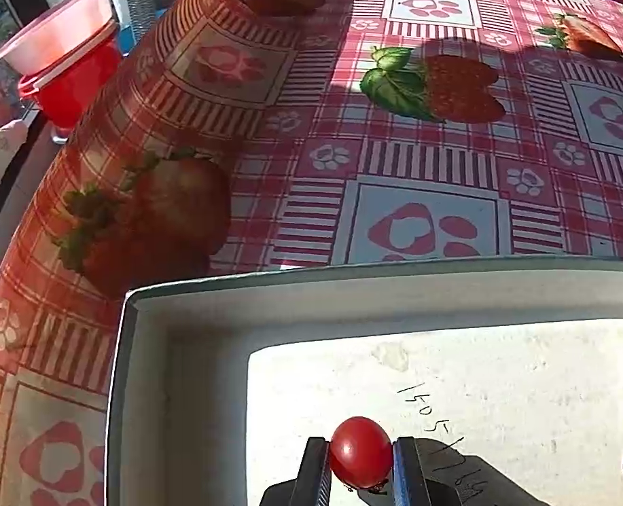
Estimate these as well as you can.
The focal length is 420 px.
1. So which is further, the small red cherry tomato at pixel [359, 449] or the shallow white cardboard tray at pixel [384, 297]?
That's the shallow white cardboard tray.
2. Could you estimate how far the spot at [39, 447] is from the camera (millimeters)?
Approximately 127 millimeters.
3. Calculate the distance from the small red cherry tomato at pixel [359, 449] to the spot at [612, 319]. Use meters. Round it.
Around 0.12 meters, point to point.
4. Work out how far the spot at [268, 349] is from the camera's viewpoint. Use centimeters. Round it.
I'd estimate 15 centimeters.
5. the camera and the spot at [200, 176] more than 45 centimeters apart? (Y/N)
N
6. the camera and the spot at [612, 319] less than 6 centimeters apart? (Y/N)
N
